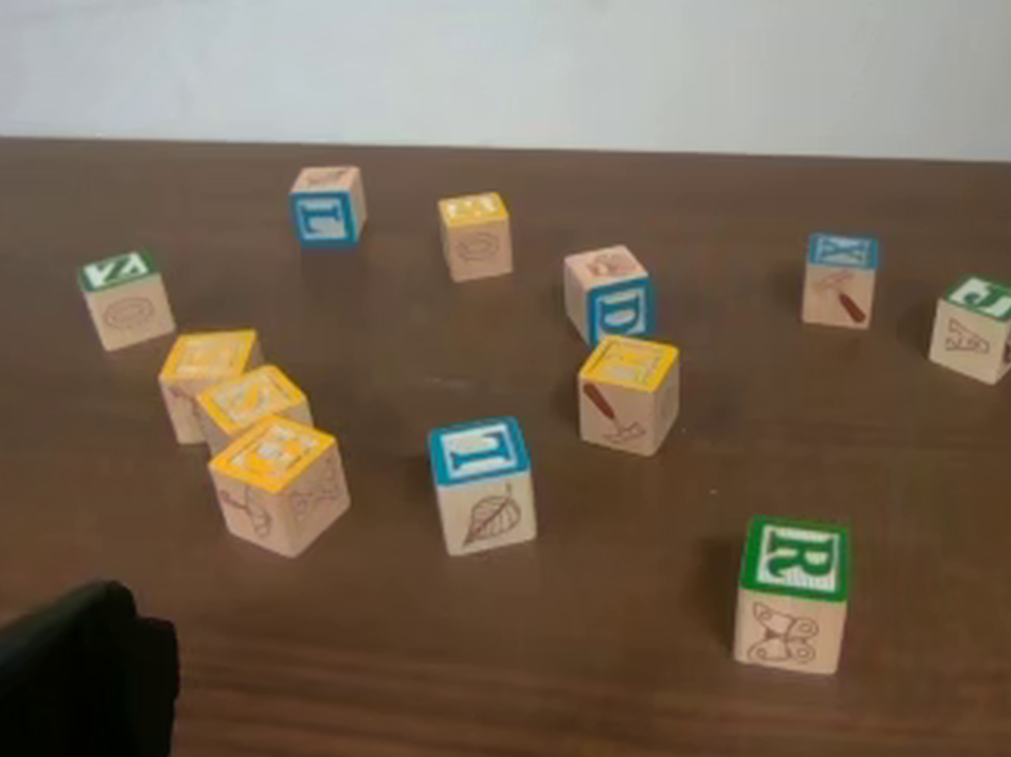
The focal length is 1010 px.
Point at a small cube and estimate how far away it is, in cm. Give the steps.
Location: (981, 327)
Endpoints: (966, 372), (995, 284)
Size in pixels = √((995 − 966)² + (372 − 284)²) = 93 px
True size ≈ 3.8 cm
Distance from the camera = focal length × true size / size in pixels = 1010 × 3.8 / 93 = 41.3 cm
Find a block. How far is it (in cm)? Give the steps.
Location: (795, 556)
Endpoints: (784, 669), (802, 522)
Size in pixels = √((802 − 784)² + (669 − 522)²) = 148 px
True size ≈ 4.2 cm
Distance from the camera = focal length × true size / size in pixels = 1010 × 4.2 / 148 = 28.7 cm
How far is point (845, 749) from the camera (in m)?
0.271
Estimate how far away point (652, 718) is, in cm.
28.0
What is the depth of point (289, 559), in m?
0.333
